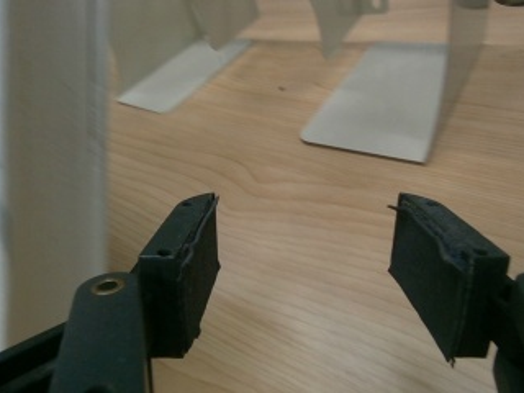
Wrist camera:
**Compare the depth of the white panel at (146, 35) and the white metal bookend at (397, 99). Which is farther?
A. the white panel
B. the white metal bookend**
A

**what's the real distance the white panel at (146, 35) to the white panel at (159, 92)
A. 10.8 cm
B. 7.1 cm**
B

